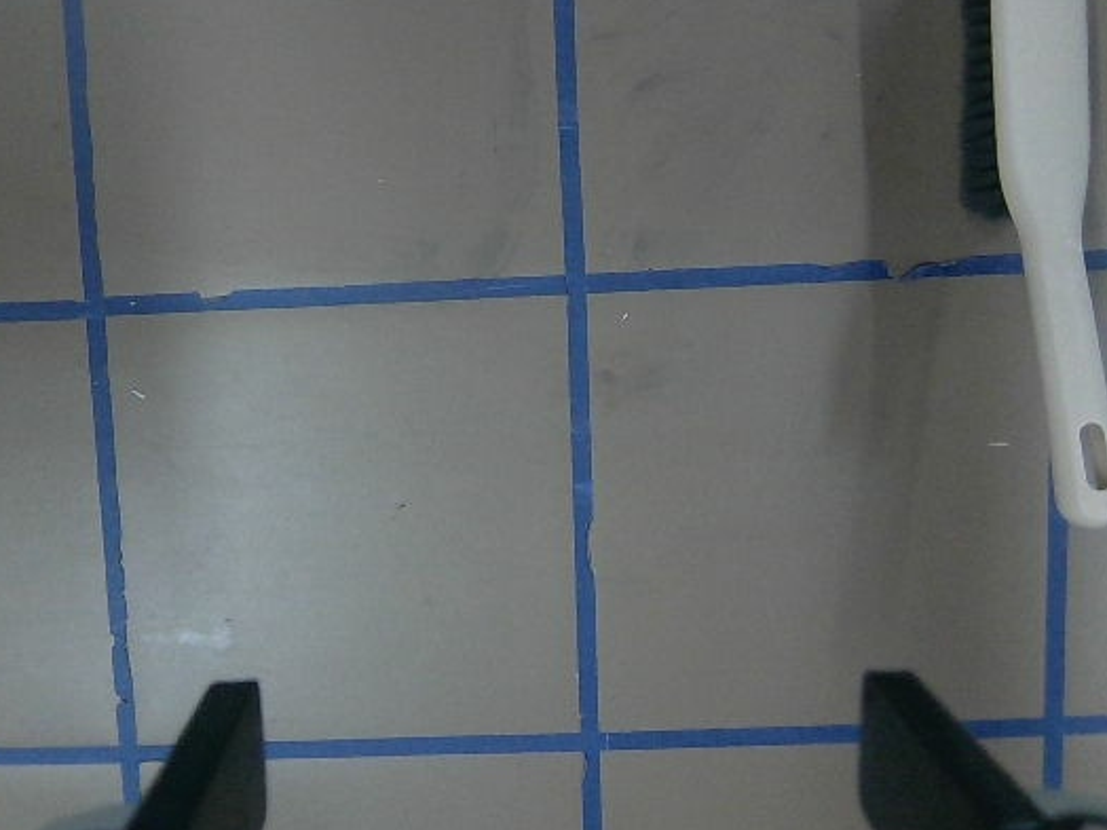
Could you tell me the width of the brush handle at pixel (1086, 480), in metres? 0.024
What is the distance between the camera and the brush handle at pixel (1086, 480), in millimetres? 403
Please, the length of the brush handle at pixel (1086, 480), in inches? 4.9
